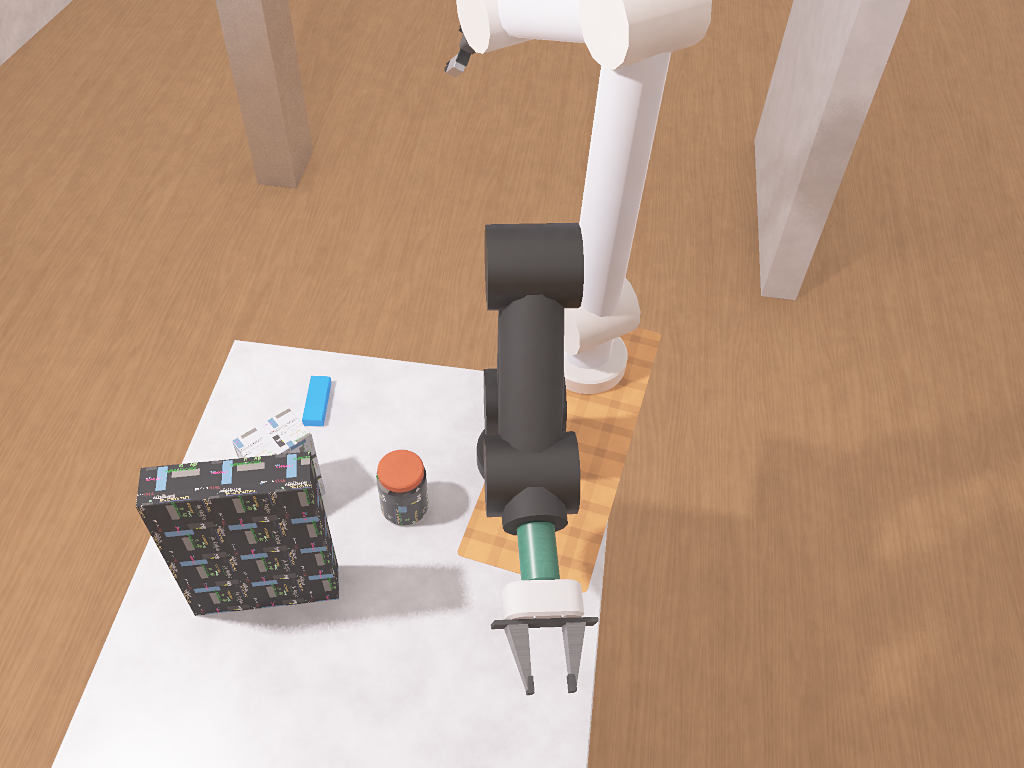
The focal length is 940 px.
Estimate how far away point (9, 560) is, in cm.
235.7
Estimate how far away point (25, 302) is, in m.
2.904
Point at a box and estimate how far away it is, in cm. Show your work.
Pixel: (241, 531)
Edge pixels: (155, 543), (327, 524)
Size in pixels = sqrt((327 - 155)^2 + (543 - 524)^2) = 173 px
True size ≈ 21.0 cm
Distance from the camera = focal length * true size / size in pixels = 940 * 21.0 / 173 = 114.1 cm
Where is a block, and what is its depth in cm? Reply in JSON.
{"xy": [316, 401], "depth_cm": 154.6}
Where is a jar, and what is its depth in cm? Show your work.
Pixel: (402, 487)
Edge pixels: (378, 489), (426, 485)
Size in pixels = sqrt((426 - 378)^2 + (489 - 485)^2) = 48 px
True size ≈ 6.9 cm
Distance from the camera = focal length * true size / size in pixels = 940 * 6.9 / 48 = 135.1 cm
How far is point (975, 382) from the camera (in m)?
2.816
